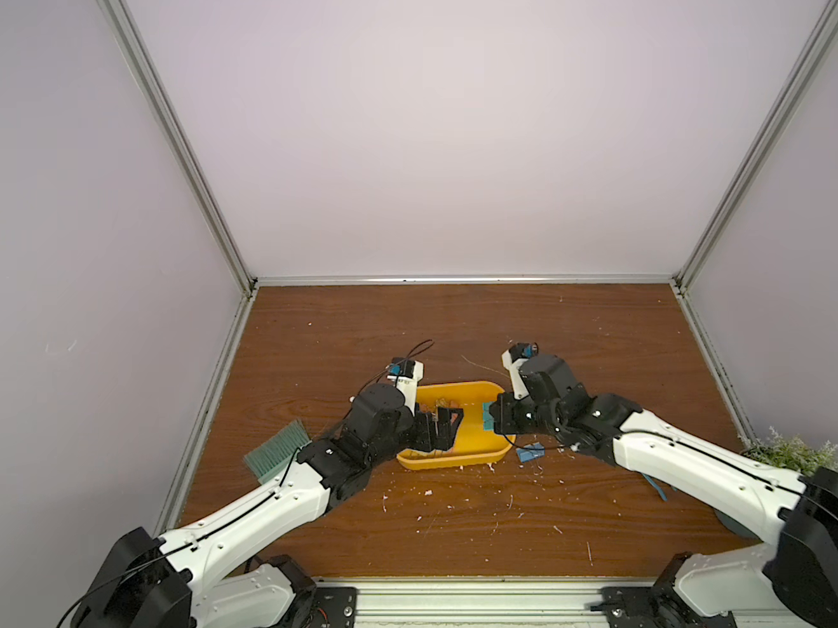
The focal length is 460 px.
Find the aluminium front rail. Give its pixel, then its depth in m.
(478, 611), 0.759 m
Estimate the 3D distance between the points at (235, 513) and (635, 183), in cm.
100.1
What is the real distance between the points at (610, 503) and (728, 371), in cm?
50.1
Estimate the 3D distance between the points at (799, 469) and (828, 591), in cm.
38.3
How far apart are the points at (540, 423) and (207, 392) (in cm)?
80.7
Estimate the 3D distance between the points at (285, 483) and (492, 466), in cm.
47.4
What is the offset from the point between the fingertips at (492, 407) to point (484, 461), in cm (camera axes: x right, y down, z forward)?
-0.8, 12.1, 7.4
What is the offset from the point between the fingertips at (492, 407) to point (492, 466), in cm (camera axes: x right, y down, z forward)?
0.9, 13.1, 7.9
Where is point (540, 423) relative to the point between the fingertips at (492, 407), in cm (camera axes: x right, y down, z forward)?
5.2, -0.5, -15.4
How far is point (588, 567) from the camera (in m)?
0.79
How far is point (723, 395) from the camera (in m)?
1.04
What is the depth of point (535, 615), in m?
0.75
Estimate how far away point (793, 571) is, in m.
0.42
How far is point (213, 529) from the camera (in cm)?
46.7
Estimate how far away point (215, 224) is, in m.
1.10
